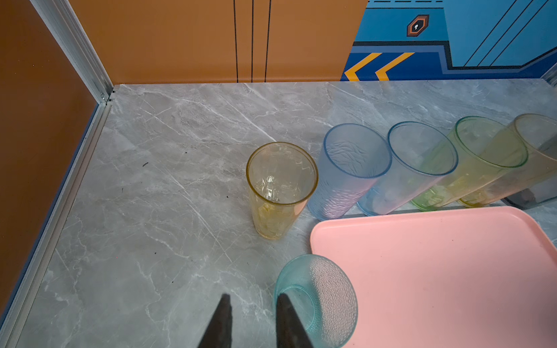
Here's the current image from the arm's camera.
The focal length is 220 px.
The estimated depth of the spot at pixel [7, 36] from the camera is 0.310m.
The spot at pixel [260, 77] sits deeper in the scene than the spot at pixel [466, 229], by 0.186m.
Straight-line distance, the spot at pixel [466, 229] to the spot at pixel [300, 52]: 0.468m.
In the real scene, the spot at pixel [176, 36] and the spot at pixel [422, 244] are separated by 0.606m, point to point.
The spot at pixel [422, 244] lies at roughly 0.381m from the camera.
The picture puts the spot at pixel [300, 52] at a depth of 0.554m.
